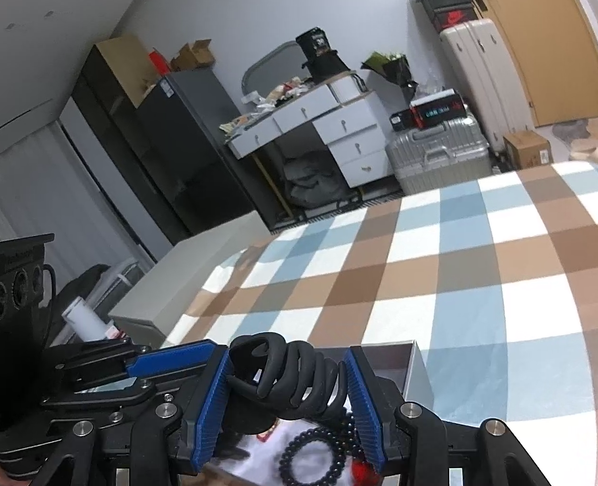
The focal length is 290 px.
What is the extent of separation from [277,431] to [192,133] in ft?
6.826

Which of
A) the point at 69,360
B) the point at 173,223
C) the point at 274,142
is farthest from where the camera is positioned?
the point at 173,223

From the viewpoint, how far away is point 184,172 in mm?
2192

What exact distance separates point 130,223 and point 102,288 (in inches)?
61.02

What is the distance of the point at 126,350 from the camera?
16.2cm

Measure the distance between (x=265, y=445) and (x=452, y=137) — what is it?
4.324 ft

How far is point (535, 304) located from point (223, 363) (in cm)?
22.8

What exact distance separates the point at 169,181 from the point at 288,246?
2239 mm

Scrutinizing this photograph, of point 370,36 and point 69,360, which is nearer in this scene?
point 69,360

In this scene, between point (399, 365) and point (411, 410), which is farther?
point (399, 365)

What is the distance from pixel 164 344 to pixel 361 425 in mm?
456

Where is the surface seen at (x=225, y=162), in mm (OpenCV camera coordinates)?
(-509, -570, 1969)

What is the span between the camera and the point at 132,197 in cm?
268.3

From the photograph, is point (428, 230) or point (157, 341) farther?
point (157, 341)

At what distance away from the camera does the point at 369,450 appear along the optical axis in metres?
0.068

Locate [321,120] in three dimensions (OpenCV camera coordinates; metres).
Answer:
(0.130, -0.700, 1.571)

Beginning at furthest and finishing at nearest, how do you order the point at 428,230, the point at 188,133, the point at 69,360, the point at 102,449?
1. the point at 188,133
2. the point at 428,230
3. the point at 69,360
4. the point at 102,449

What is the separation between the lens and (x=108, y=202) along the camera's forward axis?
2.788 m

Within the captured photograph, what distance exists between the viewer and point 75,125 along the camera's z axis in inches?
92.19

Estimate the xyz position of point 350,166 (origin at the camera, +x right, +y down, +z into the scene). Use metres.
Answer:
(0.305, -0.455, 1.688)

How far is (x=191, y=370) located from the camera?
13.8 centimetres

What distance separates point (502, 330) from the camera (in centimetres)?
17.6

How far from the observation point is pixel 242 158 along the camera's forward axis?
2.067 m
